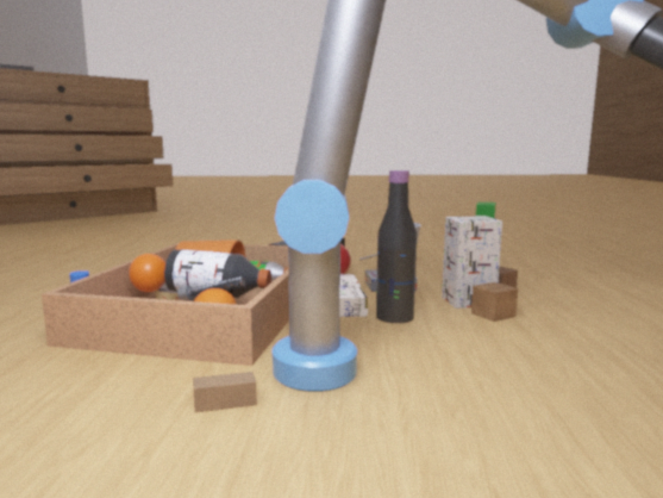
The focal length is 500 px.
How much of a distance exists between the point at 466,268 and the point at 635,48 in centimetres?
37.9

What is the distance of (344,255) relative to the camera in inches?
40.51

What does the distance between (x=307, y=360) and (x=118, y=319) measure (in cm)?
27.0

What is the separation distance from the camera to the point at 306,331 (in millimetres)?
563

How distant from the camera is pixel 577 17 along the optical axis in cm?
60.9

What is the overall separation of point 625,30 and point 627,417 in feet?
1.405

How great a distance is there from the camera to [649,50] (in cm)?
59.9

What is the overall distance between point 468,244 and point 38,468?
66.5 centimetres

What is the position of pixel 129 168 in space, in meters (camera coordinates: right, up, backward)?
(-0.764, 0.303, -1.866)

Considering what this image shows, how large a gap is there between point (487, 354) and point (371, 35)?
418 mm

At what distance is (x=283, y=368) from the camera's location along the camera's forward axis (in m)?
0.561

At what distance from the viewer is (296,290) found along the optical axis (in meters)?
0.559

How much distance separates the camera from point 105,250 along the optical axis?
52.62 inches

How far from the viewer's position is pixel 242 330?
0.615m

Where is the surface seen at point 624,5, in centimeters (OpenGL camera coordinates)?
(33.5, 27.9, -60.4)

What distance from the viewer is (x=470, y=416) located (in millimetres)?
513

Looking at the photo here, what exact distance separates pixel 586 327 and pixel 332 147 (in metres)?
0.506

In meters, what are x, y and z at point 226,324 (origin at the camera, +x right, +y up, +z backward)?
(-0.130, -0.094, -0.618)
